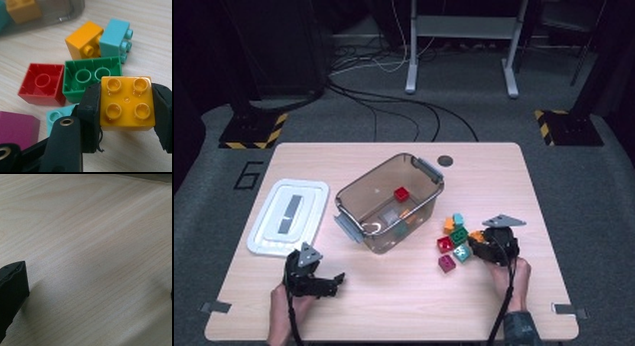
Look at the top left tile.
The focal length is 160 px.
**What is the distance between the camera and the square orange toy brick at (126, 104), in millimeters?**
about 90 mm

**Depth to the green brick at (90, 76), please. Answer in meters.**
about 0.132 m

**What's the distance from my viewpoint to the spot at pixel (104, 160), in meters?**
about 0.121 m

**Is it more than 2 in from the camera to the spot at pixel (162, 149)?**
yes

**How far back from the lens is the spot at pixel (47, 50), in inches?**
about 7.4 in

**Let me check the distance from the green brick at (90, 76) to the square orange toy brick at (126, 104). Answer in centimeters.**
about 5.0 cm

